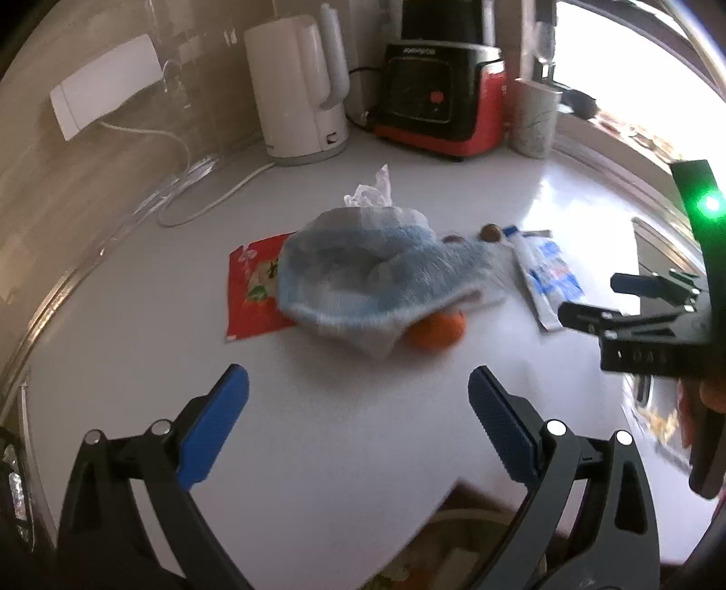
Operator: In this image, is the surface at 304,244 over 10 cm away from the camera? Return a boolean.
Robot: true
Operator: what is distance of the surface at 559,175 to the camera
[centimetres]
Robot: The range from the camera to the surface at 559,175 is 34.5 cm.
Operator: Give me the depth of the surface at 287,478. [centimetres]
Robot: The depth of the surface at 287,478 is 15.2 cm.
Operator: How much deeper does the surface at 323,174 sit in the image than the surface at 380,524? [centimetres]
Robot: The depth gap between the surface at 380,524 and the farther surface at 323,174 is 24.9 cm.
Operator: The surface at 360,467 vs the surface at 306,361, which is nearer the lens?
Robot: Measured from the camera, the closer of the surface at 360,467 and the surface at 306,361 is the surface at 360,467.
